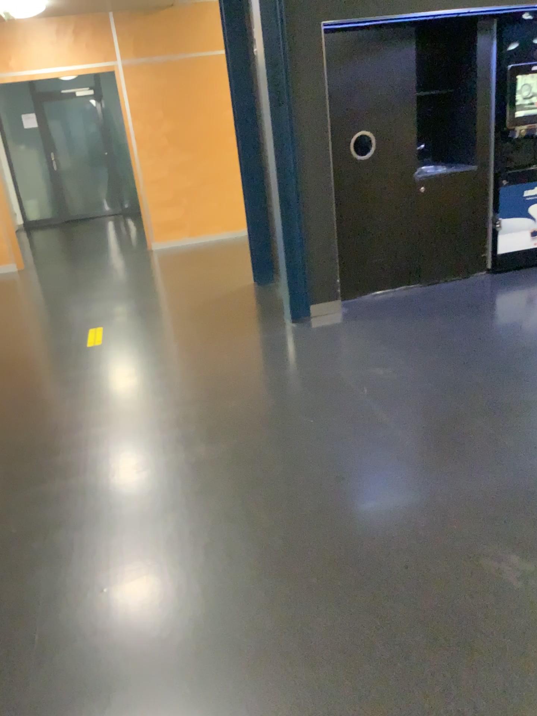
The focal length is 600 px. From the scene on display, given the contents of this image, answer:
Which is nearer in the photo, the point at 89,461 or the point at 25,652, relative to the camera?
the point at 25,652

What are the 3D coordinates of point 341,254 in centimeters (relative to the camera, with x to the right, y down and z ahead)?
(55, -71, 443)

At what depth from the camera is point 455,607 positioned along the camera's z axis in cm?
177

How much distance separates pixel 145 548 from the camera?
2174mm

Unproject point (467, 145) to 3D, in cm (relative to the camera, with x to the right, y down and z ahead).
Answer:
(151, -155, 453)

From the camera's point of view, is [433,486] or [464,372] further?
[464,372]

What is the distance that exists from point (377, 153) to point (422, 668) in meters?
3.53

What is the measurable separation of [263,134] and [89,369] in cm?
189

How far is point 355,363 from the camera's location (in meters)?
3.47

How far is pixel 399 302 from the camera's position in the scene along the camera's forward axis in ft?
14.5

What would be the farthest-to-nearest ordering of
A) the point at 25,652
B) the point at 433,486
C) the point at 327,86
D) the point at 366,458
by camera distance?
the point at 327,86 > the point at 366,458 > the point at 433,486 > the point at 25,652

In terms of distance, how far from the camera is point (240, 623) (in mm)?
1805

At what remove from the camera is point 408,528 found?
2109 mm

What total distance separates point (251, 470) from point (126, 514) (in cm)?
55

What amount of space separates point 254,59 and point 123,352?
6.79 feet

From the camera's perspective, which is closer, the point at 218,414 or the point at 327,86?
the point at 218,414

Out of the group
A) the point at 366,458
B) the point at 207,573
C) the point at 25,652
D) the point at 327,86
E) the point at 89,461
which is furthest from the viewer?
the point at 327,86

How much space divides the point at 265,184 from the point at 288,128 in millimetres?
383

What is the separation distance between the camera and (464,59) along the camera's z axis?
14.1 ft

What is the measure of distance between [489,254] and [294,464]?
2.94 metres

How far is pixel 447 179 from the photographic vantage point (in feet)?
14.8

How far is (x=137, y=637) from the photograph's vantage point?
5.90ft

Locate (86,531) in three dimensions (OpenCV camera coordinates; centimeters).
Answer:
(-69, 70, 230)
